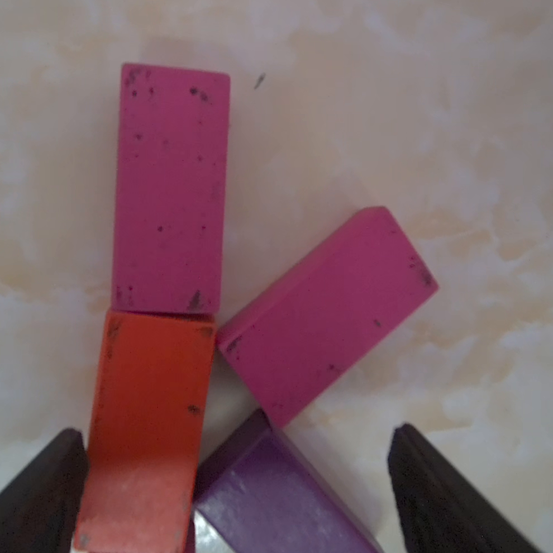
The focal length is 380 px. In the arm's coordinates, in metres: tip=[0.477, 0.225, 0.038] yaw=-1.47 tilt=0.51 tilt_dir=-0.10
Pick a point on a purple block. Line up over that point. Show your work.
Purple block: pixel (281, 509)
Spot straight below the gripper: (226, 410)
Error right in the image ~ 0.015 m
Error up in the image ~ -0.021 m
Image right, in the arm's axes = (cos(yaw), sin(yaw)) = (cos(-1.47), sin(-1.47)) = (0.101, -0.995)
Image up, in the arm's axes = (-sin(yaw), cos(yaw)) = (0.995, 0.101)
Move = error right * image right + error up * image up = 0.015 * (0.101, -0.995) + (-0.021) * (0.995, 0.101) = (-0.019, -0.017) m
Target = tip + move = (0.477, 0.225) + (-0.019, -0.017) = (0.458, 0.208) m
Distance to move = sqrt((-0.019)**2 + (-0.017)**2) = 0.025 m
Lined up before moving (within 0.02 m)? 0.025 >= 0.02, so no
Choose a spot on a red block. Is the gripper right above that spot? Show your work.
Red block: pixel (147, 422)
Spot straight below the gripper: (226, 410)
Error right in the image ~ -0.023 m
Error up in the image ~ 0.003 m
Image right, in the arm's axes = (cos(yaw), sin(yaw)) = (cos(-1.47), sin(-1.47)) = (0.101, -0.995)
Image up, in the arm's axes = (-sin(yaw), cos(yaw)) = (0.995, 0.101)
Move = error right * image right + error up * image up = -0.023 * (0.101, -0.995) + 0.003 * (0.995, 0.101) = (0.001, 0.023) m
Target = tip + move = (0.477, 0.225) + (0.001, 0.023) = (0.478, 0.248) m
Distance to move = sqrt(0.001**2 + 0.023**2) = 0.023 m
Lined up (within 0.02 m)? 0.023 >= 0.02, so no
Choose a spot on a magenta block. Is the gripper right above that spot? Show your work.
Magenta block: pixel (171, 189)
Spot straight below the gripper: (226, 410)
Error right in the image ~ -0.017 m
Error up in the image ~ 0.062 m
Image right, in the arm's axes = (cos(yaw), sin(yaw)) = (cos(-1.47), sin(-1.47)) = (0.101, -0.995)
Image up, in the arm's axes = (-sin(yaw), cos(yaw)) = (0.995, 0.101)
Move = error right * image right + error up * image up = -0.017 * (0.101, -0.995) + 0.062 * (0.995, 0.101) = (0.060, 0.023) m
Target = tip + move = (0.477, 0.225) + (0.060, 0.023) = (0.537, 0.248) m
Distance to move = sqrt(0.060**2 + 0.023**2) = 0.064 m
Lined up (within 0.02 m)? 0.064 >= 0.02, so no
